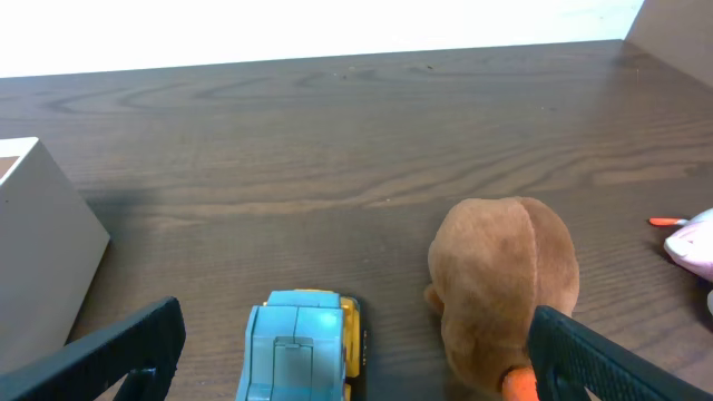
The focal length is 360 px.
Bucketing x into two bins where bin 0 is the left half, which does the brown plush fall in, column 1 or column 0? Format: JSON
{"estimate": "column 1"}
In pixel coordinates with the origin at the top-left and y increasing downward, which has the smaller y value: the blue toy or the brown plush? Format: JSON
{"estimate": "the brown plush"}
Rotate this image 180 degrees: would the brown plush then appear higher than the blue toy? Format: JSON
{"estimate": "no"}
One person says the brown plush is left of the blue toy in the camera view; another says right. Which word did the mistaken person use: right or left? Format: JSON
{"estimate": "left"}
